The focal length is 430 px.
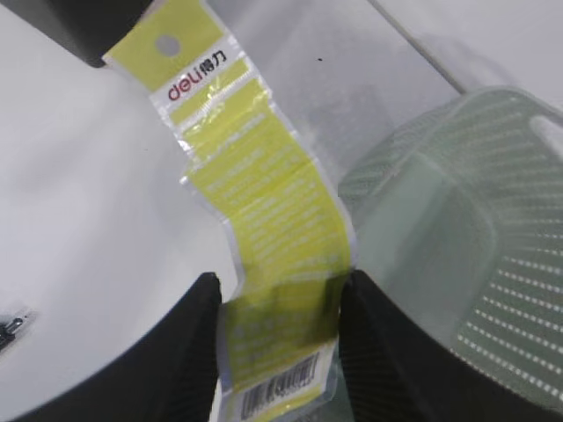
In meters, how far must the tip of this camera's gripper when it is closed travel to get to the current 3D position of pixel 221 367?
0.026

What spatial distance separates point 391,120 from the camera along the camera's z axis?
286 millimetres

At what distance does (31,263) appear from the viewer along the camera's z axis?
9.40 inches

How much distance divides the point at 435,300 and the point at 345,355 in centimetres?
20.5

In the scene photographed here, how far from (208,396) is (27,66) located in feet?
0.705

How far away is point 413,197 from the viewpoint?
28.9 cm

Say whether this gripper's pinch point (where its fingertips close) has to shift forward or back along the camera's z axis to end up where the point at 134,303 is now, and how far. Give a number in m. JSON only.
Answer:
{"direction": "forward", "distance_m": 0.131}

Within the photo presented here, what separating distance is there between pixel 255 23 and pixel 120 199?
5.21 inches

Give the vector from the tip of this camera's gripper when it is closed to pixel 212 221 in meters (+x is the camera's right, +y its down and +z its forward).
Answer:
(-0.041, -0.009, 0.139)

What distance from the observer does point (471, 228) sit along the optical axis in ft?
0.984

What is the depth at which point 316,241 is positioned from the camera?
118 mm

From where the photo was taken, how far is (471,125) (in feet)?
0.794

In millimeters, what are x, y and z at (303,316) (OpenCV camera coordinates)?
(6, 33, 115)

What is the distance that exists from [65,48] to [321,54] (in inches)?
5.80

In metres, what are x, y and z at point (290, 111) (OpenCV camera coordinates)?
(0.005, -0.052, 0.270)

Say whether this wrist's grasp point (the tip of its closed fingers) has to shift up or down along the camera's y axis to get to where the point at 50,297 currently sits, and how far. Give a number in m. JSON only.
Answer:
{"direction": "down", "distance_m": 0.032}

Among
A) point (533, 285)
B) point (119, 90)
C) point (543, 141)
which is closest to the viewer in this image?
point (543, 141)

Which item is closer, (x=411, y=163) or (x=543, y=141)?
(x=543, y=141)

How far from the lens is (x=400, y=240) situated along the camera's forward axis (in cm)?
28.9

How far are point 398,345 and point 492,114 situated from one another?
7.12 inches

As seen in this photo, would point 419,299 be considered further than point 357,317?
Yes

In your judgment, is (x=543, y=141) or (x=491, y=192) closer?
(x=543, y=141)

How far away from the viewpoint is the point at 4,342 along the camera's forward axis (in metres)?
0.233

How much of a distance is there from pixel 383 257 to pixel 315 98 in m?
0.113

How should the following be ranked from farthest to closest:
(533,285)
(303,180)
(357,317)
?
(533,285), (303,180), (357,317)

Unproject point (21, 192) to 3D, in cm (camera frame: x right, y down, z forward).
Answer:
(-14.2, -0.1, 23.6)

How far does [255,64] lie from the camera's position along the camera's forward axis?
0.265 meters
